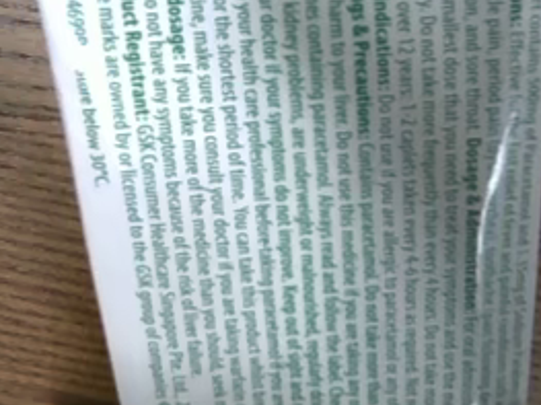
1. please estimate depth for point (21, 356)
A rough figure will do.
~11 cm
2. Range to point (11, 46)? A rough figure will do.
~9 cm
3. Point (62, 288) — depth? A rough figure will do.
~10 cm
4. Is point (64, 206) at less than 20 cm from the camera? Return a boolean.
True
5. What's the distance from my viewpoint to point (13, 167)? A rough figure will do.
~10 cm
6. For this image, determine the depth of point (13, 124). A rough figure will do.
~10 cm
